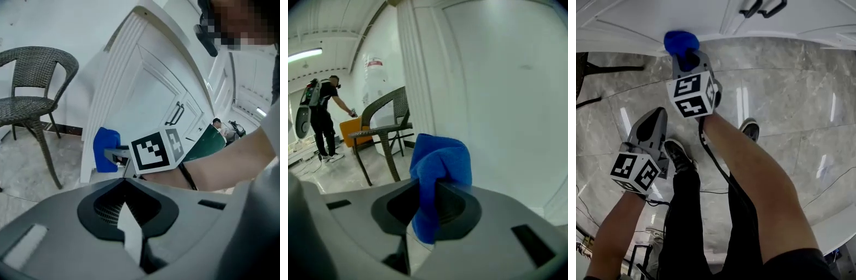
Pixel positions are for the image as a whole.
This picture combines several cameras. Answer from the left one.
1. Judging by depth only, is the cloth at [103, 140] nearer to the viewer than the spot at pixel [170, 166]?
nope
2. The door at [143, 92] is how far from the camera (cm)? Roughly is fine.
25 centimetres
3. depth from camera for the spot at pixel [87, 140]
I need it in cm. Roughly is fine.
25 centimetres
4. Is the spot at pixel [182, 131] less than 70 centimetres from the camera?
yep
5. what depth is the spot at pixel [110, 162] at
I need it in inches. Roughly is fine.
9 inches
